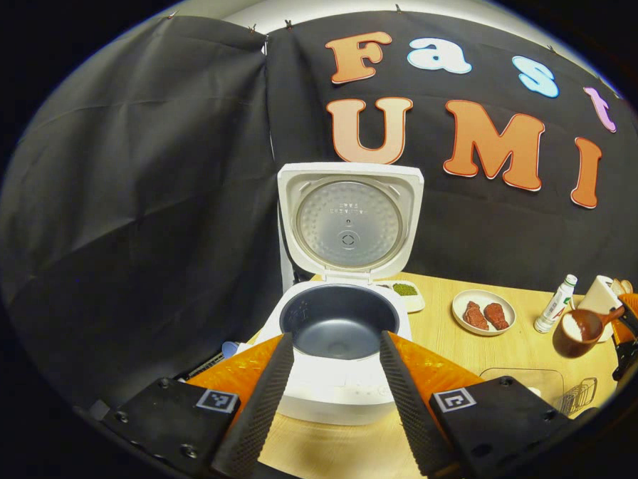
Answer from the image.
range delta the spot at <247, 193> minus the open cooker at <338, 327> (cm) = 45
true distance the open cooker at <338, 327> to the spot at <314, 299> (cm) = 9
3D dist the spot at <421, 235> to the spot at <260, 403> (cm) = 77
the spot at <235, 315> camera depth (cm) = 95
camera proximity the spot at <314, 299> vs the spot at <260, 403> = spot at <260, 403>
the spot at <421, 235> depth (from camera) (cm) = 73
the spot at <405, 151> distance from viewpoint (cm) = 66
